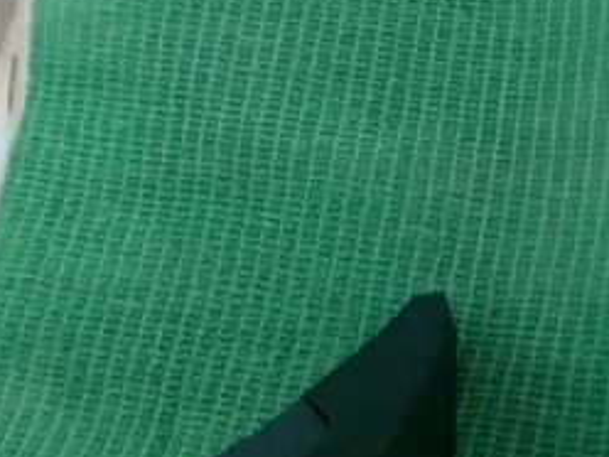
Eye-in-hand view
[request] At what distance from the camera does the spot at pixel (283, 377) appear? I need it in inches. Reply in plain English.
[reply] The depth is 4.5 inches.
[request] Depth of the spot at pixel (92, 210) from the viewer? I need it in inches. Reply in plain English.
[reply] It's about 5.0 inches away.
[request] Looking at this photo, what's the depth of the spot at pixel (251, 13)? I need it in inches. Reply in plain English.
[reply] About 5.0 inches from the camera.
